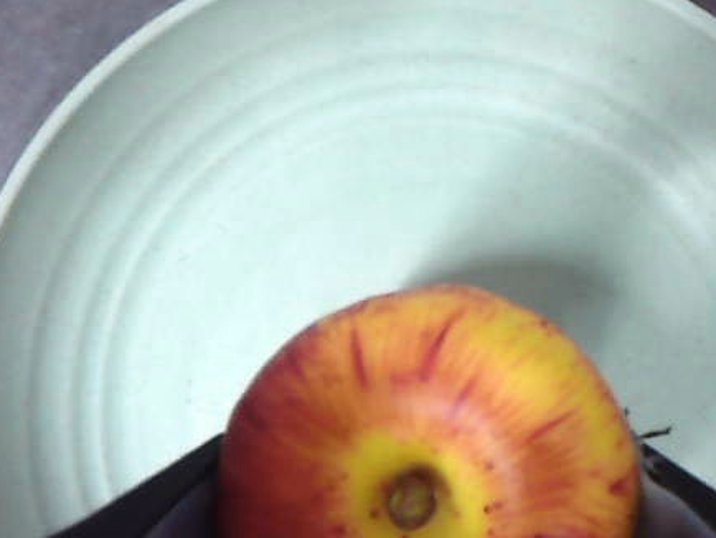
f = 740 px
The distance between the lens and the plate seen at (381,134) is 0.172 m.
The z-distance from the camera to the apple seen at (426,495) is 0.105 m.
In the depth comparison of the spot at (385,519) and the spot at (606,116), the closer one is the spot at (385,519).
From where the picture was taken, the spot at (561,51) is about 0.155 m away.
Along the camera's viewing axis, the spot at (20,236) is 0.166 m out.
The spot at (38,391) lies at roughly 0.171 m from the camera.
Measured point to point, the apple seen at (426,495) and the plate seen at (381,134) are 0.092 m apart.
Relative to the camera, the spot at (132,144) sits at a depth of 0.167 m.
